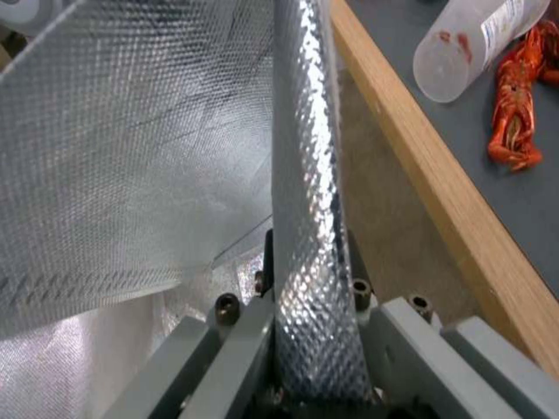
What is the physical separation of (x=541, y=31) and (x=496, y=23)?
9.1cm

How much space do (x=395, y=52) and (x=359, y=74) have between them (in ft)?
0.177

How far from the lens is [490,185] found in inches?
9.46

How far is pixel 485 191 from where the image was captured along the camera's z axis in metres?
0.238

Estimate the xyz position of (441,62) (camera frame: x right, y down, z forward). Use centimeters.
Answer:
(15.7, -10.8, 27.5)

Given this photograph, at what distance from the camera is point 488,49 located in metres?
0.263

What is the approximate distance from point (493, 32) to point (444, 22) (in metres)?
0.044

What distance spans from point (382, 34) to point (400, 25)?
0.031 metres

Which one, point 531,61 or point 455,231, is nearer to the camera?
point 455,231

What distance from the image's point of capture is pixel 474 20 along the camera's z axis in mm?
257

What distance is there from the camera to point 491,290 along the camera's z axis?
0.646 feet

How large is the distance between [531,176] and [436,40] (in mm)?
124

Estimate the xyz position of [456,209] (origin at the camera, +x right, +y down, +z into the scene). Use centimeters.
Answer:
(14.4, 0.0, 23.2)

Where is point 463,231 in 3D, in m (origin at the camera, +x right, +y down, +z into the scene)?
(0.144, 0.013, 0.221)

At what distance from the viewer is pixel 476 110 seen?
0.287 metres

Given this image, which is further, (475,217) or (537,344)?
(475,217)

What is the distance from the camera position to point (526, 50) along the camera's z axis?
0.959ft

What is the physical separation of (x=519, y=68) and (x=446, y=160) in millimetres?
109

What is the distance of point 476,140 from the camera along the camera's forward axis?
0.876 feet

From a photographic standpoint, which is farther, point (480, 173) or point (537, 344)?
point (480, 173)

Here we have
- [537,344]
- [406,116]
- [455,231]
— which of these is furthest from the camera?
[406,116]

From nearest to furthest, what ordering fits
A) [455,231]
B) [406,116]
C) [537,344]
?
[537,344]
[455,231]
[406,116]

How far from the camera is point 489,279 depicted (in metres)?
0.200
